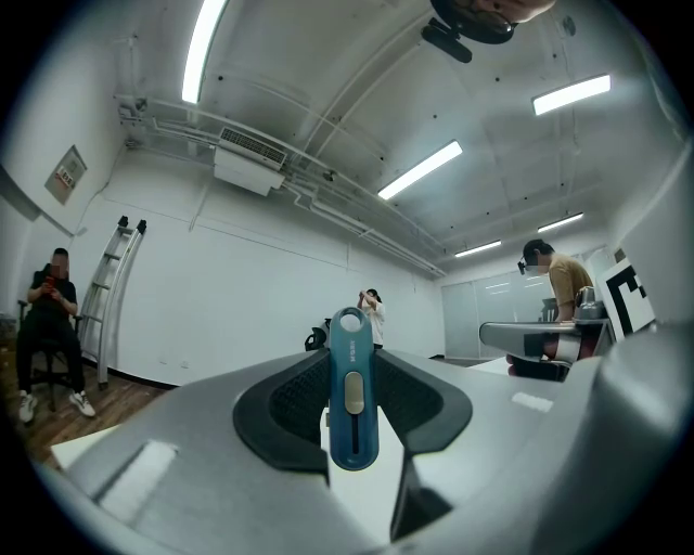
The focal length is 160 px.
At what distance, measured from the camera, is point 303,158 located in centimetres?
783.9

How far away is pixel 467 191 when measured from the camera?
1006.8 centimetres

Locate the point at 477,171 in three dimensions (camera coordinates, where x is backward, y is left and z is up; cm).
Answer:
(-833.9, -795.6, 693.9)

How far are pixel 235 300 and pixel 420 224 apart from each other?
15.209 metres

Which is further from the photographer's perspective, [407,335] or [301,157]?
[407,335]

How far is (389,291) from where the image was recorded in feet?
44.075

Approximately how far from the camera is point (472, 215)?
1236.4 cm

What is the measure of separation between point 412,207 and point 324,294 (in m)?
9.658

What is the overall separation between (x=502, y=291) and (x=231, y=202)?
21513mm

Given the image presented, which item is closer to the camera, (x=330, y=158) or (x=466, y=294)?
(x=330, y=158)

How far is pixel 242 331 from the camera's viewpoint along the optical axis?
6562 mm

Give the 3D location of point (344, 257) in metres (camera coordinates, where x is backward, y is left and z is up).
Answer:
(-11.293, 0.820, 1.368)

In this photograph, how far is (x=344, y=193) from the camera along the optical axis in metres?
9.713

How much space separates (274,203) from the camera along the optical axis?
8.908m

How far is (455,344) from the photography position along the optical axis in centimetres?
1471.4

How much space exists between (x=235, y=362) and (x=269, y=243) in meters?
6.179

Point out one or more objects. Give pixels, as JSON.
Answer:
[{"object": "teal utility knife", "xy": [351, 397]}]
